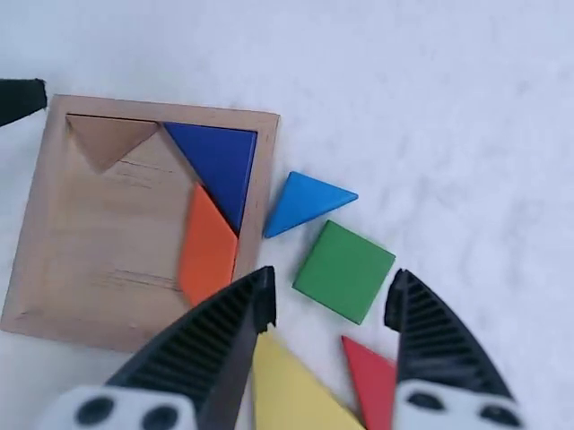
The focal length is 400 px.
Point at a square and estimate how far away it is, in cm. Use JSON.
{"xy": [345, 270], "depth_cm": 18.3}
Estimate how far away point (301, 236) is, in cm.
19.6
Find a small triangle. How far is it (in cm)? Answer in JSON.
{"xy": [305, 204], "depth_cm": 18.9}
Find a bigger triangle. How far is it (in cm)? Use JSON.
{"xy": [216, 161], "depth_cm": 19.4}
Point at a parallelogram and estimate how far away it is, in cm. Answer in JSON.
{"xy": [208, 246], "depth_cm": 19.0}
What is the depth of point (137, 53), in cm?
21.6
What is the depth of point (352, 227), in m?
0.194
